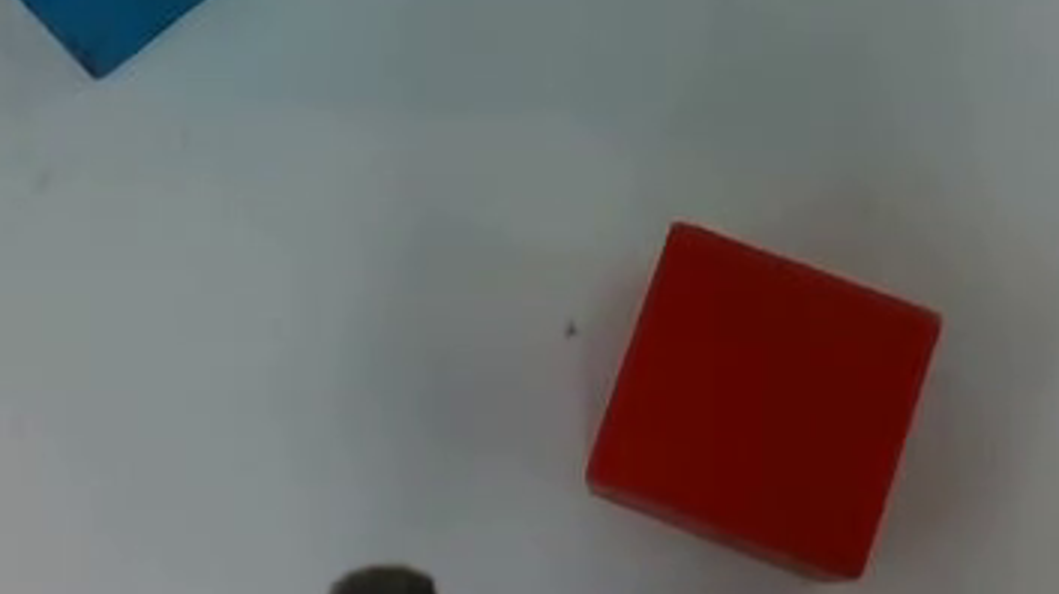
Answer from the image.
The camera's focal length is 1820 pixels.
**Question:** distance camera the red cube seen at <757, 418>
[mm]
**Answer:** It's roughly 308 mm from the lens.

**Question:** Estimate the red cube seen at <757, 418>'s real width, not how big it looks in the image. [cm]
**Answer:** roughly 4.7 cm

